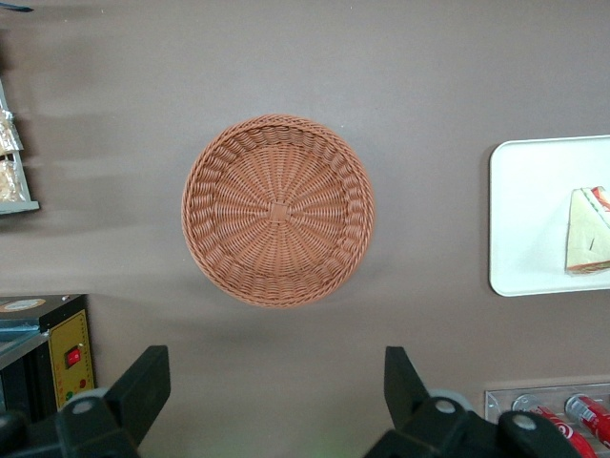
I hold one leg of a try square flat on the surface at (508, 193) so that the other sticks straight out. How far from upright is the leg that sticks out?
0°

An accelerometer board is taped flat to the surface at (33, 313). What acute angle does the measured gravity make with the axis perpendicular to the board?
88°

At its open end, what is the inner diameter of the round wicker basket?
275 mm

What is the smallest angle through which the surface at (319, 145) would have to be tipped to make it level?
59°

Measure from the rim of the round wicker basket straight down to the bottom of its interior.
47 mm

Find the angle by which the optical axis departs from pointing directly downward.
7°

